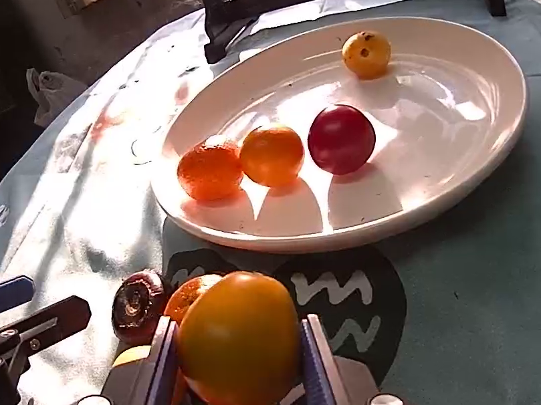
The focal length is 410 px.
Query: Compared with the yellow fruit at x=238, y=339, does the smaller orange fruit at x=271, y=152 need the focus ring turned more toward infinity?
Result: Yes
Query: Should the camera swing right or left to carry the white oval plate at x=446, y=113 away from the centre of the view?
Result: Left
Query: Is the part of the white oval plate at x=446, y=113 lost if only the right half of the frame is kept?
Result: No
Query: If a background remover erased everything farther away than the nearer of the yellow fruit at x=238, y=339 and the smaller orange fruit at x=271, y=152, would the yellow fruit at x=238, y=339 be erased?
Result: No
